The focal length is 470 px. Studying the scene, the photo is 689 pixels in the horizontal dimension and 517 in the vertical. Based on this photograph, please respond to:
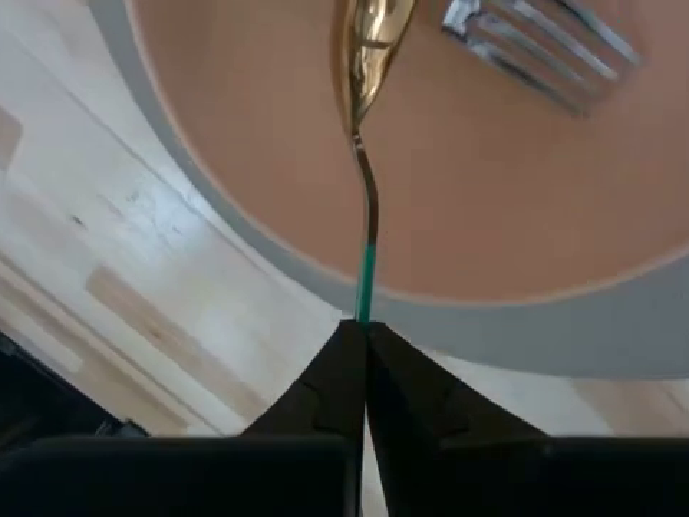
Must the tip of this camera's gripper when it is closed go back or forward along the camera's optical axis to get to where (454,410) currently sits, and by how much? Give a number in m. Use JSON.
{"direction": "back", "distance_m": 0.044}

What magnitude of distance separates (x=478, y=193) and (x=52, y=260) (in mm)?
284

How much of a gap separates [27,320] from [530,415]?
0.369 metres

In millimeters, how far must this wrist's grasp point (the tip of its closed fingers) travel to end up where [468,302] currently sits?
31

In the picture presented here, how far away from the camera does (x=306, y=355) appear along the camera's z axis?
277mm

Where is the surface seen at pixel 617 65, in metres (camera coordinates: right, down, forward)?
(0.083, -0.058, 0.145)

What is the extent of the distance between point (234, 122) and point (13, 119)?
18.2 cm

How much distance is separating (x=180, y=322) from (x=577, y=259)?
0.809 ft

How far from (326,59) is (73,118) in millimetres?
150

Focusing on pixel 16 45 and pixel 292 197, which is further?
pixel 16 45

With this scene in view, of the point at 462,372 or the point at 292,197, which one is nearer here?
the point at 292,197

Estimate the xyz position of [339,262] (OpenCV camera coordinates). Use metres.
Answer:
(-0.002, 0.001, 0.137)

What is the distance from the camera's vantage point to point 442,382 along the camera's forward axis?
75 millimetres

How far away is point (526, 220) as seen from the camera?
13.0 cm

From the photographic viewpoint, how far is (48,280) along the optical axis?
1.028 feet

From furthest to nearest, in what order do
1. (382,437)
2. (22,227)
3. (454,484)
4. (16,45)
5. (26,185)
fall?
(22,227), (26,185), (16,45), (382,437), (454,484)

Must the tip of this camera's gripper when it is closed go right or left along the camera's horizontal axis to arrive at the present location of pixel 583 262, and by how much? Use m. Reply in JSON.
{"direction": "right", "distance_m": 0.052}

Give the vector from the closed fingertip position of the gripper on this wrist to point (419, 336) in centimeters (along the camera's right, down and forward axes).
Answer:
(3.4, 2.1, 13.1)

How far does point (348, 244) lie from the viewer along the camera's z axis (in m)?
0.140

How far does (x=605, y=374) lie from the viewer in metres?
0.221

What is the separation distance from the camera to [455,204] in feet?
0.463

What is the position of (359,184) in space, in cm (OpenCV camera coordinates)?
(0.5, -2.4, 14.9)

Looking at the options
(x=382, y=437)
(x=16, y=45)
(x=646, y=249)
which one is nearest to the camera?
(x=382, y=437)

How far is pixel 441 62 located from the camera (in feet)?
0.508

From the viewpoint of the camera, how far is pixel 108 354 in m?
0.347

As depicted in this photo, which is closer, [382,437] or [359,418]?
[359,418]

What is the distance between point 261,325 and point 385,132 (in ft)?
0.516
